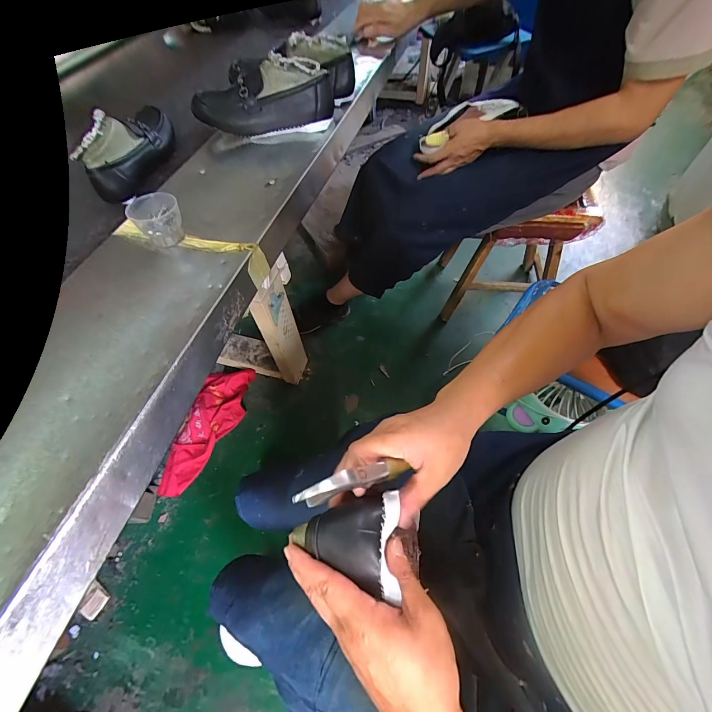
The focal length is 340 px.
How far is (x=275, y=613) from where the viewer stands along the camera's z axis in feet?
1.35

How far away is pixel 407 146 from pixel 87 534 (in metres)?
0.93

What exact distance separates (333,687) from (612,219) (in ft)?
6.47

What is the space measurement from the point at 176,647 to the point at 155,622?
83 mm

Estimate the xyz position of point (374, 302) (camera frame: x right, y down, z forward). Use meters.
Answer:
(0.071, -0.203, 1.289)

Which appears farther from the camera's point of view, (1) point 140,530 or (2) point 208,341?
(1) point 140,530

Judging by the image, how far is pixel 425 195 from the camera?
80.3 cm

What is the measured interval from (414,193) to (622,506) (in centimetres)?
75.2

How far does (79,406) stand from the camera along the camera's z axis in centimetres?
35.7

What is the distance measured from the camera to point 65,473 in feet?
1.05

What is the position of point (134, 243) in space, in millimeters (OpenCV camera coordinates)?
(-320, -162, 488)

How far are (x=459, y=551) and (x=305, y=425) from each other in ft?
2.33

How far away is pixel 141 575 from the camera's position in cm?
87.6

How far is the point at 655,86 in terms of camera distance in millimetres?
594

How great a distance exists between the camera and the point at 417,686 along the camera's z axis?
0.22 m

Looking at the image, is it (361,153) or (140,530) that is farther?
(361,153)

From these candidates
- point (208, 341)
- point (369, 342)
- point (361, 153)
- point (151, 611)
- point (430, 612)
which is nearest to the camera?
point (430, 612)

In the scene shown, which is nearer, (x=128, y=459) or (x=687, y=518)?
(x=687, y=518)

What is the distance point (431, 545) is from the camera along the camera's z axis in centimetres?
39.6

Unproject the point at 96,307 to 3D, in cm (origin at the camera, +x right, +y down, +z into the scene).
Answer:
(-32.5, -6.0, 42.3)

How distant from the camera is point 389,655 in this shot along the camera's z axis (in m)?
0.23

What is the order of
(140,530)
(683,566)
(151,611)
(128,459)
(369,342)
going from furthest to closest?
(369,342)
(140,530)
(151,611)
(128,459)
(683,566)

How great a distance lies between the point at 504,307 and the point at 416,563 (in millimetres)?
1172
